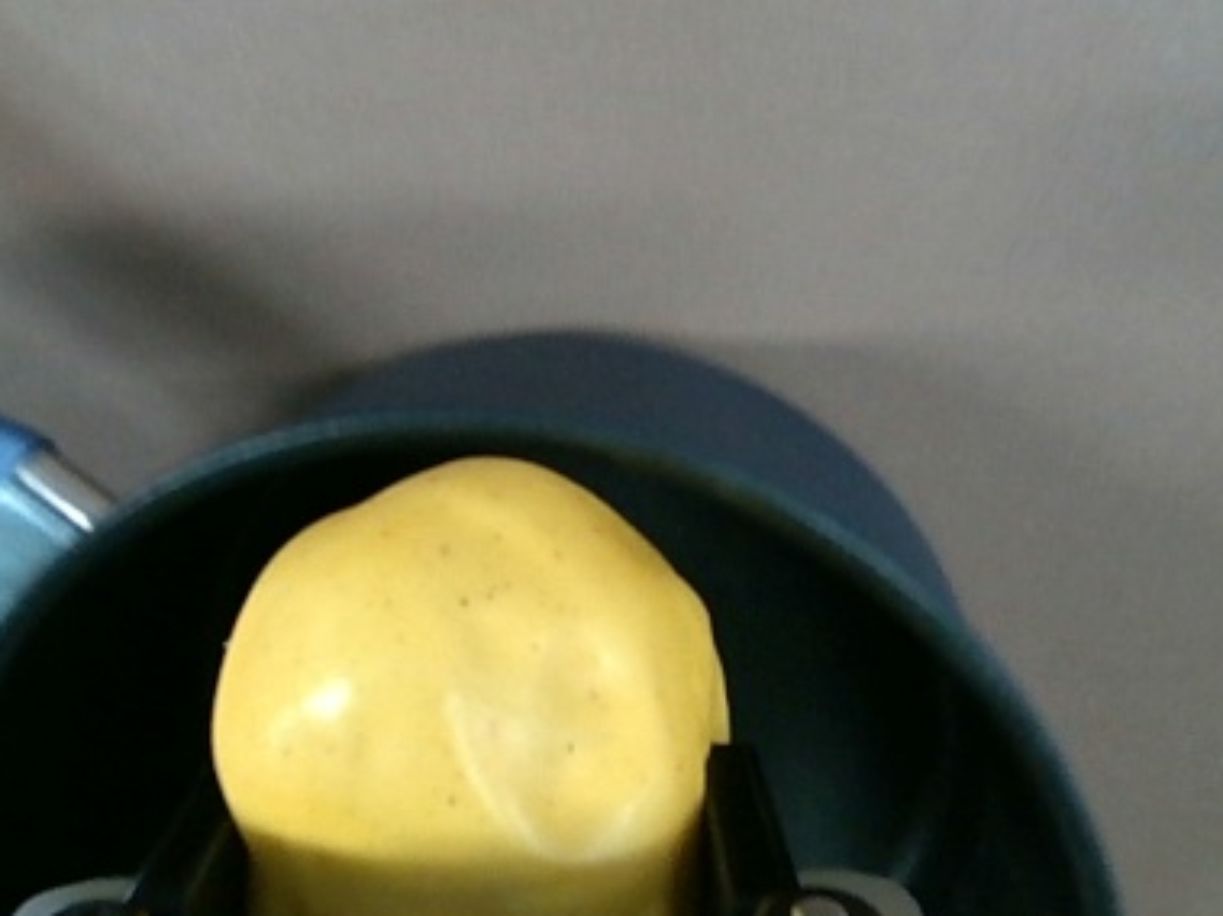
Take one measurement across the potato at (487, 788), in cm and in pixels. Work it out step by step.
True size ≈ 5.1 cm
Edges: (224, 788), (701, 788)
Size in the image = 701 - 224 = 477 px
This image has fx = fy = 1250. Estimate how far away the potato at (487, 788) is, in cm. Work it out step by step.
Depth = focal length × true size / size in the image = 1250 × 5.1 / 477 = 13.4 cm
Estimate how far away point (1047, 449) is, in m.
0.225
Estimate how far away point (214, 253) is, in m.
0.239
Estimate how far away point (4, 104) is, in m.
0.239
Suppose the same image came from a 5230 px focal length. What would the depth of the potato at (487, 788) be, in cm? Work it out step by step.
Depth = focal length × true size / size in the image = 5230 × 5.1 / 477 = 55.9 cm
